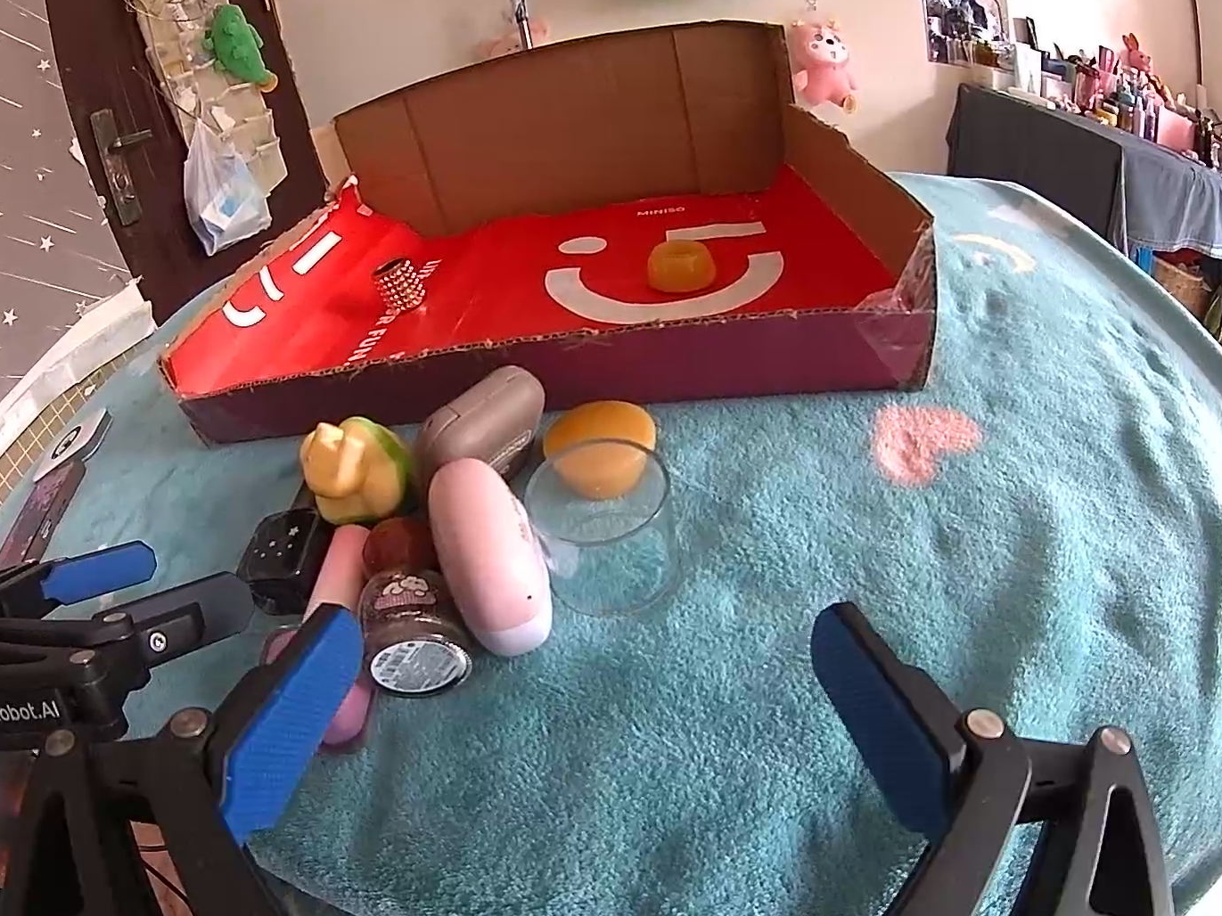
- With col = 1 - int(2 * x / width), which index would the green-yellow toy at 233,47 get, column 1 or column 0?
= column 1
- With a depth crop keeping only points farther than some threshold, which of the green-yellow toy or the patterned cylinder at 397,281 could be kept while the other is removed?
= the green-yellow toy
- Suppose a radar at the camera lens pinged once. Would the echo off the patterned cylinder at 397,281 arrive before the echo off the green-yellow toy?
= yes
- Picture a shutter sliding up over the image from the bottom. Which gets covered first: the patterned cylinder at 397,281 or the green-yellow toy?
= the patterned cylinder
